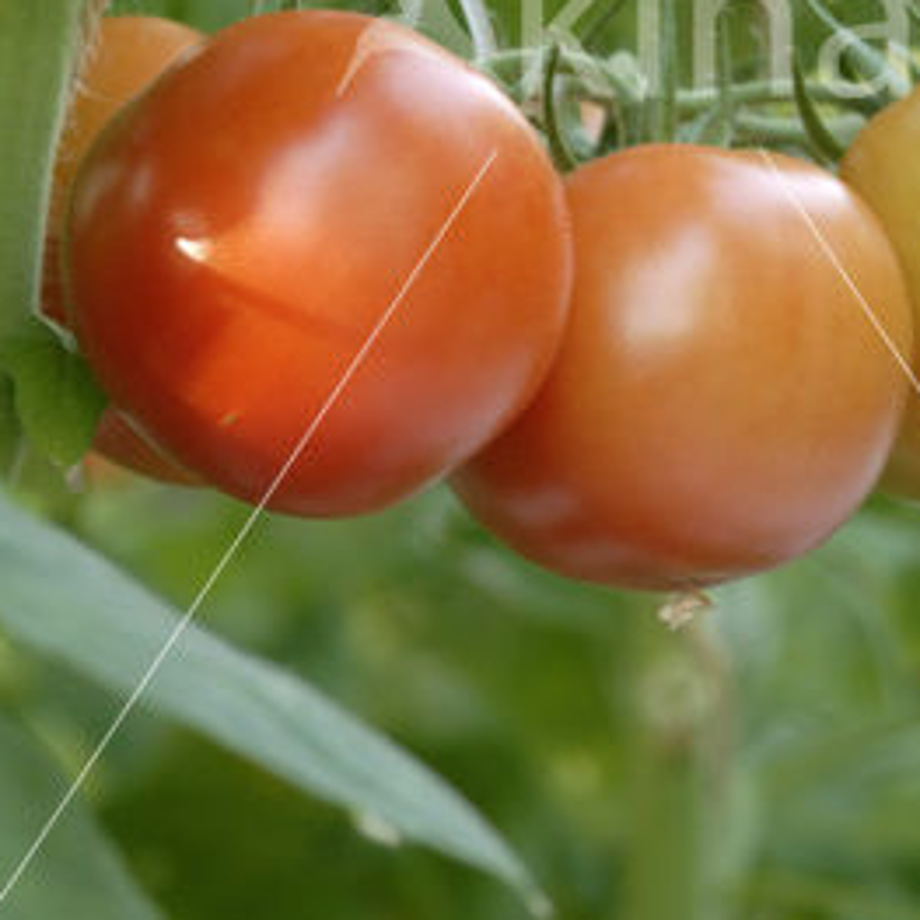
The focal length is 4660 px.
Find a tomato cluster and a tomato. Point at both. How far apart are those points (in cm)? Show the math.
Tomato cluster: at (655, 295), depth: about 66.6 cm
Tomato: at (320, 260), depth: about 63.3 cm
Offset across the image: about 4.6 cm
Depth offset = 66.6 - 63.3 = 3.3 cm
Straight-line distance = sqrt(offset across the image^2 + depth offset^2) = sqrt(4.6^2 + 3.3^2) = 5.7 cm
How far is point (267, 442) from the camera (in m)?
0.639
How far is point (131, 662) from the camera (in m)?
0.513
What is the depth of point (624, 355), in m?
0.665
